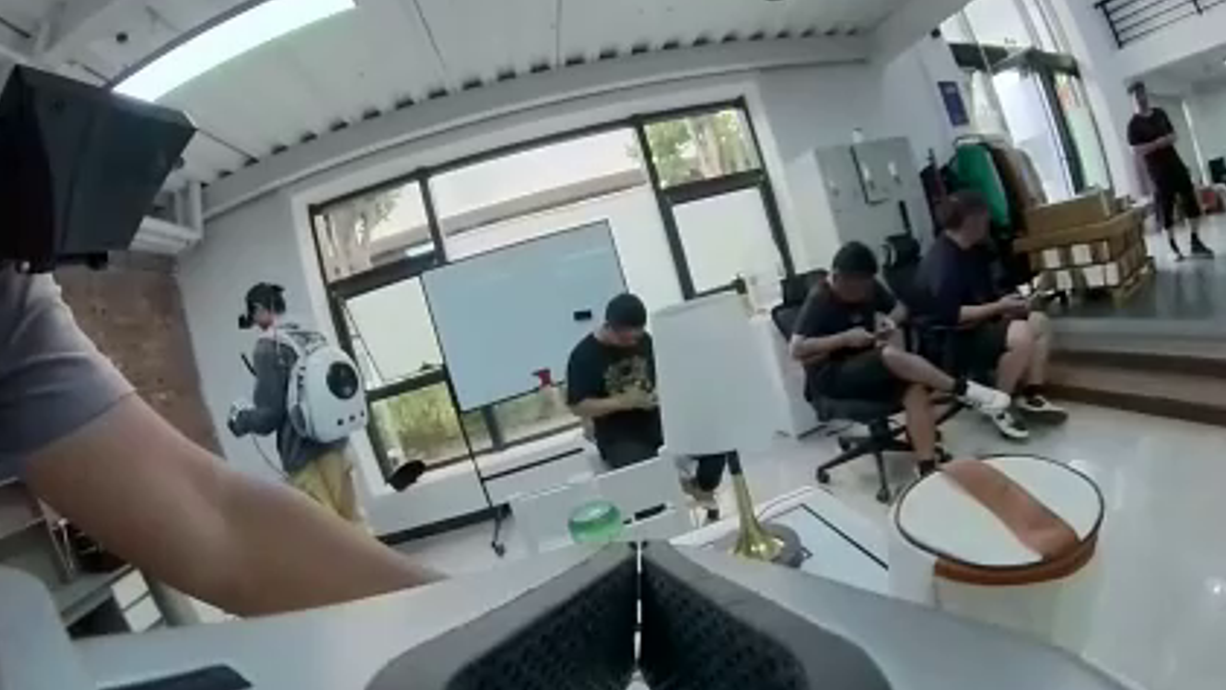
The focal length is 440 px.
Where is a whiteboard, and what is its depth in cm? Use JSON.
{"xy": [511, 310], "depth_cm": 263.1}
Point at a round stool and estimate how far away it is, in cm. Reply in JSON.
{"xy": [991, 542], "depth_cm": 20.7}
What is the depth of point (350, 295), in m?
3.052
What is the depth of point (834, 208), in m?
2.782
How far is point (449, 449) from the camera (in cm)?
317.9
